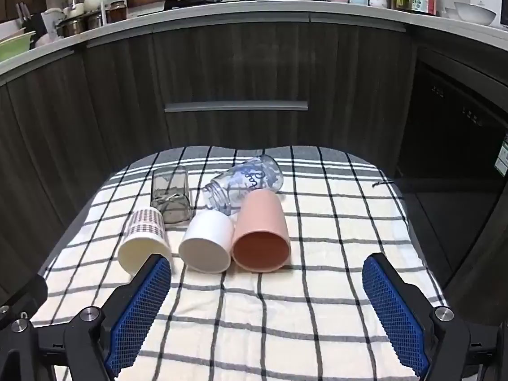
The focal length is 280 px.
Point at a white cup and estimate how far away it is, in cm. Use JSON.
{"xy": [206, 245], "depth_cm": 32.3}
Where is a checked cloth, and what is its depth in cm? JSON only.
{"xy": [283, 363], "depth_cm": 24.8}
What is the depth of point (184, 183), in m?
0.448
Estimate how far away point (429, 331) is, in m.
0.062
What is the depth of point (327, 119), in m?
1.059
